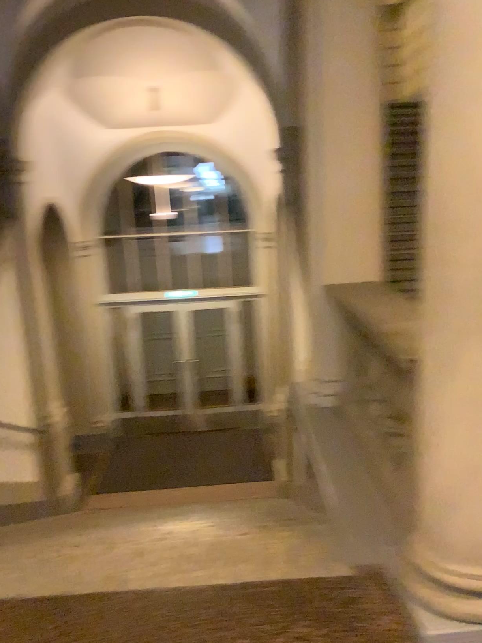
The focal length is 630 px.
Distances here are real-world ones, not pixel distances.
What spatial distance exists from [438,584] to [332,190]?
2805mm

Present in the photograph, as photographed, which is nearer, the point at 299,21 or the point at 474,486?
the point at 474,486

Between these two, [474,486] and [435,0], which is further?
[474,486]

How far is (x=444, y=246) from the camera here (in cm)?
191

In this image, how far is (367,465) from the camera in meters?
3.07

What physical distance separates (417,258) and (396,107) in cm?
49

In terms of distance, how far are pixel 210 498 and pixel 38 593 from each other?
2.19m

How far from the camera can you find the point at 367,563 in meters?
2.47

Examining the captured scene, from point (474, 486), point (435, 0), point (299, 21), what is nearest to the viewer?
point (435, 0)

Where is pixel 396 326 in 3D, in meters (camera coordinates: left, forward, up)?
(-0.59, 2.35, -0.02)

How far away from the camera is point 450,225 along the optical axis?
189cm

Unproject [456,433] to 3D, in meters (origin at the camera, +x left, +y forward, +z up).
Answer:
(-0.70, 2.01, -0.36)

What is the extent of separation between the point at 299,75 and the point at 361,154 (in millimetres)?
660

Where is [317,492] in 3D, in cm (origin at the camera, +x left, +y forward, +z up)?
(-42, 344, -94)

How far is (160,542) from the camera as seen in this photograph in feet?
9.16

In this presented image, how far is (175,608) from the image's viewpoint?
2299 mm

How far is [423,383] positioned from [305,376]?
260 centimetres

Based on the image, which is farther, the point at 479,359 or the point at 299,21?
the point at 299,21

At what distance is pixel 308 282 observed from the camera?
444cm

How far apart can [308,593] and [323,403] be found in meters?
2.03

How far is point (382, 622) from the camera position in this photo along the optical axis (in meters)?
2.16

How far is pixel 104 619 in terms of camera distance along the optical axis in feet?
7.43

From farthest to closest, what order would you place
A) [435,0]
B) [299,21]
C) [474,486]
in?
1. [299,21]
2. [474,486]
3. [435,0]
